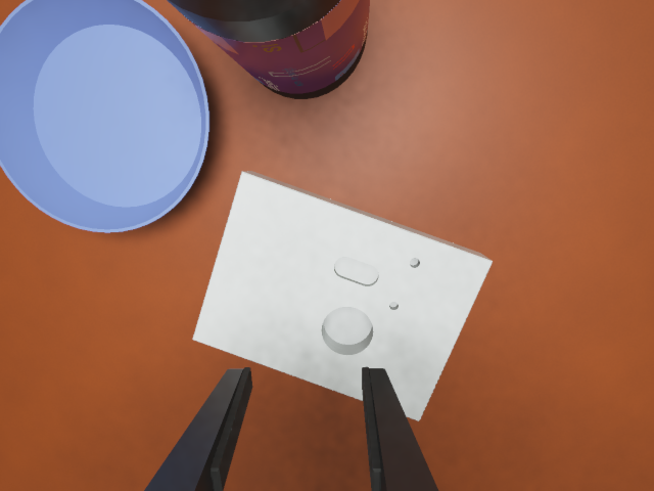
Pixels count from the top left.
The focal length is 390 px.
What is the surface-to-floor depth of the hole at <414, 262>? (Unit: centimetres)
0.5 cm
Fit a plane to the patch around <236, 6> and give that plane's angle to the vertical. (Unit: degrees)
31°
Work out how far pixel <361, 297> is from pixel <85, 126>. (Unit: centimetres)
15.6 cm
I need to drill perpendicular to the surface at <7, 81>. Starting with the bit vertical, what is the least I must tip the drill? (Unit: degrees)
62°
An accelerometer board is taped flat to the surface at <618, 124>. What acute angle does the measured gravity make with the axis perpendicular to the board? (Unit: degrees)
0°
